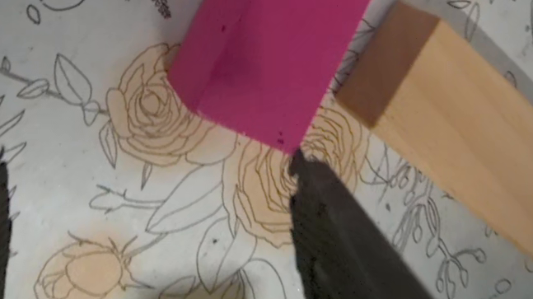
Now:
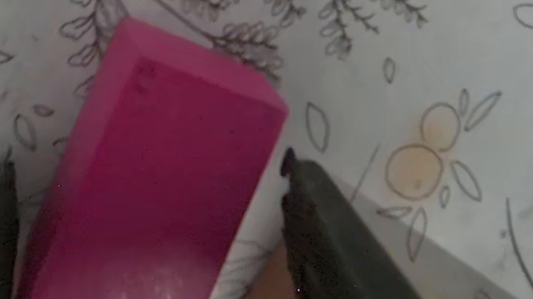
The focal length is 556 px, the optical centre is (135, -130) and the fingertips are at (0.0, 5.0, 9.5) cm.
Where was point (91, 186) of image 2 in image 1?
out of view
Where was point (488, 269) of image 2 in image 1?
[516, 55]
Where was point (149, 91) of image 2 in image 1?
out of view
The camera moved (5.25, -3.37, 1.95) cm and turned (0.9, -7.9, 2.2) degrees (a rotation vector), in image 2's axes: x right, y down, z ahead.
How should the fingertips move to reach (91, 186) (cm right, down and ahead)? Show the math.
Same point in image 1: out of view, so can't triangulate
Depth ~ 8.6 cm
Right of the camera ~ -0.7 cm
Down from the camera ~ 4.6 cm
From the fingertips = (right, down, depth) - fingertips = (-0.7, 4.6, 8.6) - (0.0, 5.0, 9.5) = (-0.7, -0.4, -0.9) cm
Between the fingers? yes
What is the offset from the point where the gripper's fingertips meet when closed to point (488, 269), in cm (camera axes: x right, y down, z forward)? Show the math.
Same point in image 1: (516, 55)
Lens distortion: small
Without the rotation = (516, 55) rotated by (-0.9, 7.9, -2.2) degrees = (652, 69)
Parallax in y = 69 - 269 = -200 px
Pixels from centre = 69 - (-130) = 199 px
Depth = (focal length * move down - pixels from centre * move ahead) / parallax = (556 * (-3.37) - 199 * 1.95) / (-200) = (-1873.72 - 388.05) / (-200) = -2261.77 / (-200) = 11.3 cm
Right of the camera ~ 7.2 cm
Down from the camera ~ 7.6 cm
From the fingertips = (right, down, depth) - fingertips = (7.2, 7.6, 11.3) - (0.0, 5.0, 9.5) = (7.2, 2.6, 1.8) cm
Between the fingers? no
